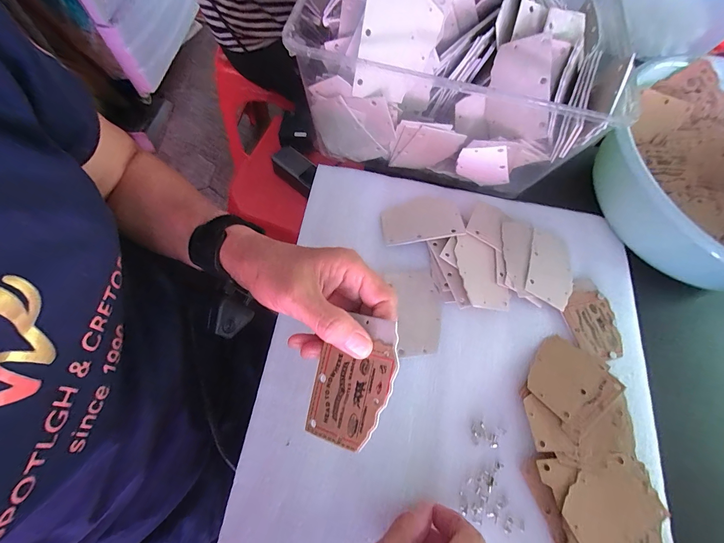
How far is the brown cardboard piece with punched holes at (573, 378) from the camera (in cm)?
30.5
